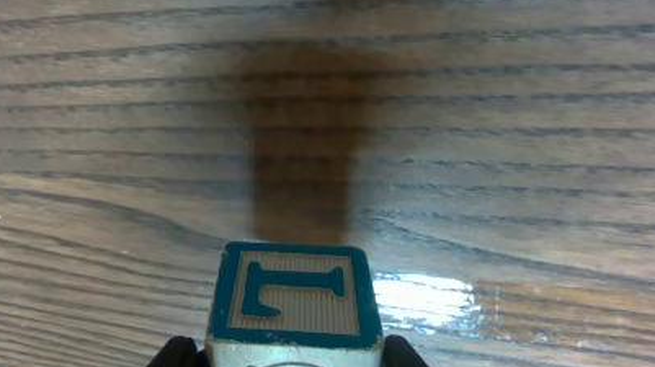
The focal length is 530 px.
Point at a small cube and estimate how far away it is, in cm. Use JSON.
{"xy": [293, 343], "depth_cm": 8.7}
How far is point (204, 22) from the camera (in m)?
0.119
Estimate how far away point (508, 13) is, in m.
0.108
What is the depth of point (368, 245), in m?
0.135
